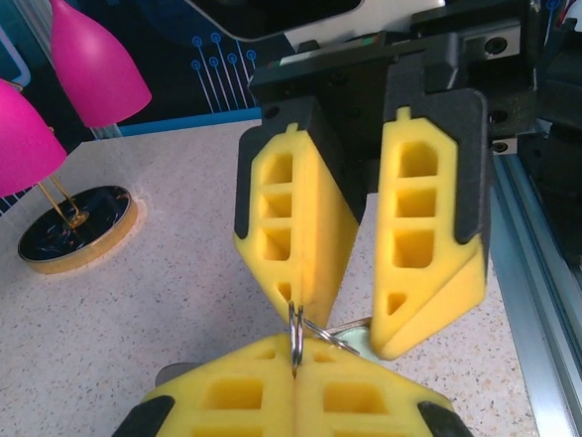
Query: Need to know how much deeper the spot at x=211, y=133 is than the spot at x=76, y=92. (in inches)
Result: 10.9 inches
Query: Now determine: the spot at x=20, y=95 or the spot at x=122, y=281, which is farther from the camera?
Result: The spot at x=122, y=281
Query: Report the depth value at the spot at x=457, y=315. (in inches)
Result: 3.9 inches
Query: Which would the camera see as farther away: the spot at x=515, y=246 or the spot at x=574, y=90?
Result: The spot at x=515, y=246
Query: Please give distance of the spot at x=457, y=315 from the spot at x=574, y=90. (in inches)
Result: 11.4 inches
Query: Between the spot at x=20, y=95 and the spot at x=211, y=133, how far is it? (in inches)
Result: 13.9 inches
